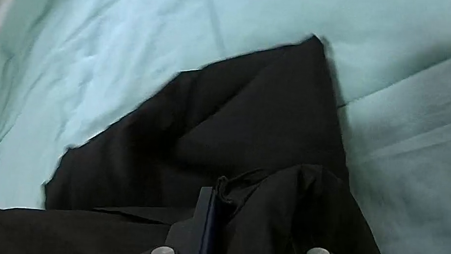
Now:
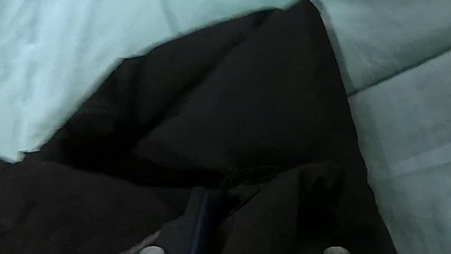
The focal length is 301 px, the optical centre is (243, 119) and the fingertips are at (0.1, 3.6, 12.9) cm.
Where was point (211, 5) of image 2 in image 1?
[252, 38]
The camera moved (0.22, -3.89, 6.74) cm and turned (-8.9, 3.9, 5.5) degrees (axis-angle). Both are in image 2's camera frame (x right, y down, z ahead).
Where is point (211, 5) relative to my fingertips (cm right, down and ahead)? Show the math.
Match in image 1: (252, 38)
Lens distortion: too large to triangulate
Estimated depth ≈ 17.3 cm
Right of the camera ≈ -2.0 cm
Down from the camera ≈ -6.9 cm
From the fingertips = (right, down, depth) - fingertips = (-2.0, -6.9, 17.3) - (0.1, 3.6, 12.9) = (-2.1, -10.5, 4.4) cm
Between the fingers? no
